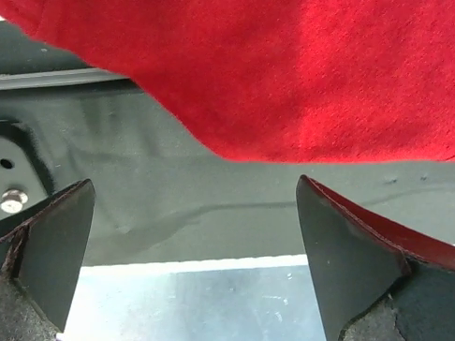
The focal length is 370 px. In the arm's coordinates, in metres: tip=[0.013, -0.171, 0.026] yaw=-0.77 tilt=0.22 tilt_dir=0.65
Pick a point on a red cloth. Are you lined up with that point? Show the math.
Red cloth: at (308, 38)
Where the gripper would land: (191, 159)
Error right in the picture ≈ 0.043 m
Error up in the picture ≈ 0.057 m
Picture right, in the arm's axes = (cos(yaw), sin(yaw)) = (cos(-0.77), sin(-0.77)) = (0.718, -0.696)
Picture up, in the arm's axes = (-sin(yaw), cos(yaw)) = (0.696, 0.718)
Move = error right · picture right + error up · picture up = 0.043 · (0.718, -0.696) + 0.057 · (0.696, 0.718) = (0.071, 0.011) m
Target = tip + move = (0.013, -0.171) + (0.071, 0.011) = (0.084, -0.160) m
Distance to move = √(0.071² + 0.011²) = 0.072 m
Lined up (within 0.02 m)? 0.072 ≥ 0.02, so no
